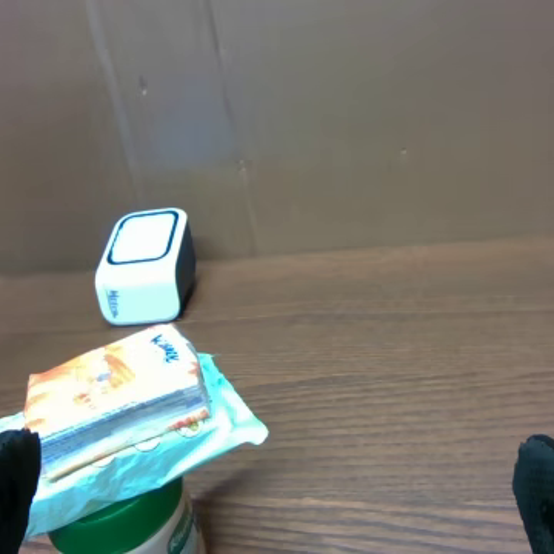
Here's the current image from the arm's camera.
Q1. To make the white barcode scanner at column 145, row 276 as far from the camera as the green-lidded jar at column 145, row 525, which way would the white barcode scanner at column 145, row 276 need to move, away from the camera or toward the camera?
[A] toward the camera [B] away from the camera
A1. A

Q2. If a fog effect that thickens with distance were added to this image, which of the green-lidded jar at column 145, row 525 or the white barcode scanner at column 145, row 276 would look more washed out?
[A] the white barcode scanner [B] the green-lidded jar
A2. A

